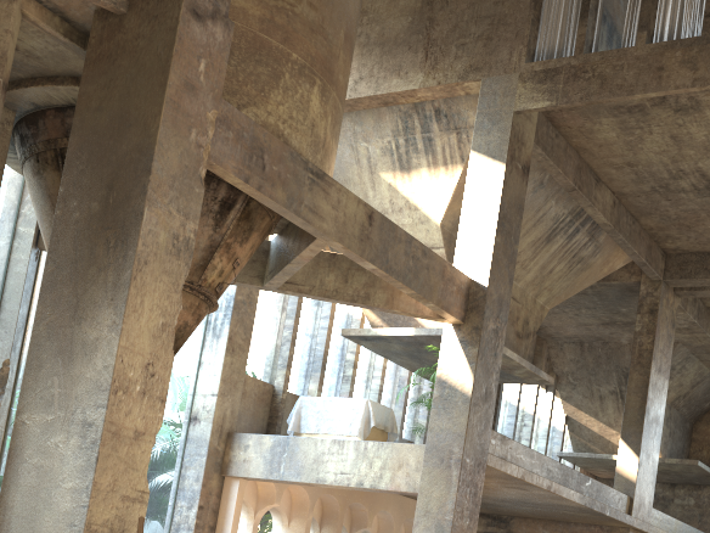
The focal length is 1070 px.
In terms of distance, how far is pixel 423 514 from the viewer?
562 inches

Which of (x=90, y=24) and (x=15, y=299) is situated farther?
(x=15, y=299)

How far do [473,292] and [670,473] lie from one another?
49.0ft

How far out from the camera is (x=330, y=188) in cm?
1246

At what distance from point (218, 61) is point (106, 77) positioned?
0.96m

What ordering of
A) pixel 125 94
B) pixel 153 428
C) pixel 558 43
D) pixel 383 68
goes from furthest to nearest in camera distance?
pixel 383 68
pixel 558 43
pixel 125 94
pixel 153 428

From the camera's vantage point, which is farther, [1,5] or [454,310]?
[454,310]

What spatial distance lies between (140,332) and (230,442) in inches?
343

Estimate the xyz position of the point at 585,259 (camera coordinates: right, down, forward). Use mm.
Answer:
(4385, -111, 20681)

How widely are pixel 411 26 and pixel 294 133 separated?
19.2 ft

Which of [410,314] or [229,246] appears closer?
[229,246]

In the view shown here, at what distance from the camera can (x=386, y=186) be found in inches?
710

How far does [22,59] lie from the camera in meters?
11.2

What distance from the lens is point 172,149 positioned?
30.1 feet

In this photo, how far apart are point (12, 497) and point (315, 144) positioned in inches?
217

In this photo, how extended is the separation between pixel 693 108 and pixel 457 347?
491cm

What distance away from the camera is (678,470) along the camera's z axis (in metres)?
26.7

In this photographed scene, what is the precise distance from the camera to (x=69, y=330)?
8908 mm

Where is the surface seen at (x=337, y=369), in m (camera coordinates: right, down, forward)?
(-0.97, 5.60, 58.85)

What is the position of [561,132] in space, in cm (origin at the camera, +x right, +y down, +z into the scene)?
(323, -205, 1738)

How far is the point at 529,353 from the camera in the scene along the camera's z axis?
87.7 feet

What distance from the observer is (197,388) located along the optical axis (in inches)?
683

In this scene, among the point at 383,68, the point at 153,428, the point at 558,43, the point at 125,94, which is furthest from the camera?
the point at 383,68
